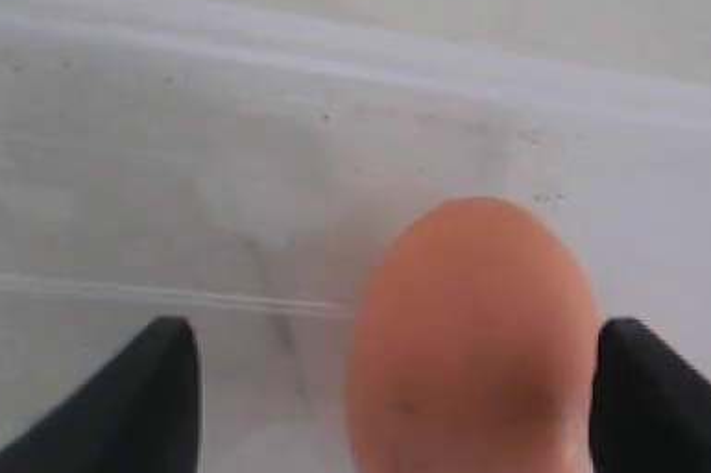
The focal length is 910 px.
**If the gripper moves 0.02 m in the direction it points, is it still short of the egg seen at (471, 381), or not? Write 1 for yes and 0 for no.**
0

